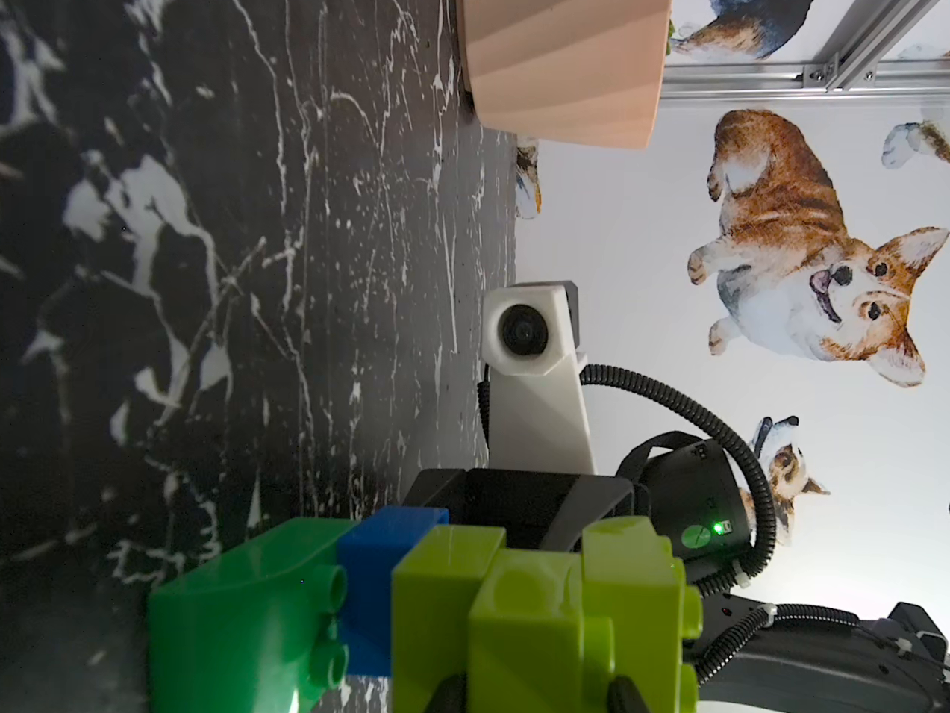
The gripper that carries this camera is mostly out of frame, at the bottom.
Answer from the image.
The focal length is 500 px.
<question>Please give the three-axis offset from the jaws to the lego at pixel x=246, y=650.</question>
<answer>Left: 2.1 inches; up: 0.4 inches; forward: 0.1 inches</answer>
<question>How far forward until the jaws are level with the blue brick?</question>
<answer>1.3 inches</answer>
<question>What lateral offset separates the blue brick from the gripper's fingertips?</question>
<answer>Left: 1.4 inches</answer>
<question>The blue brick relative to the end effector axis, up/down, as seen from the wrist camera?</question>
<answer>Up: 0.5 inches</answer>
